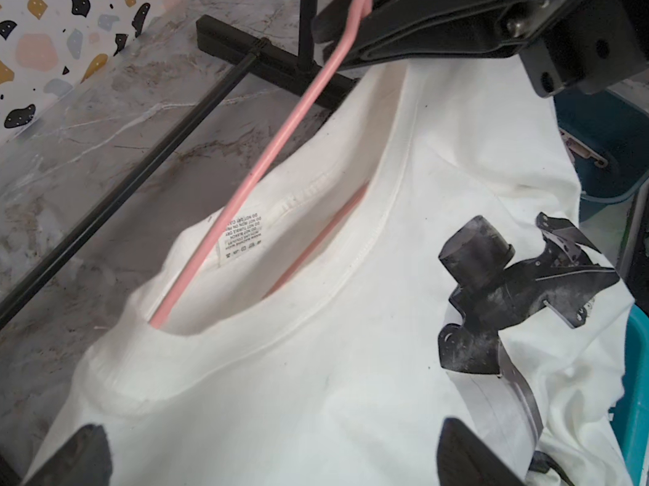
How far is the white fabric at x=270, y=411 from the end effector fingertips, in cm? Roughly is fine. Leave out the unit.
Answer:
6
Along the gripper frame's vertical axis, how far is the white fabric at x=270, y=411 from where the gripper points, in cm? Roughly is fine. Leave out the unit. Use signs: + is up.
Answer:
-5
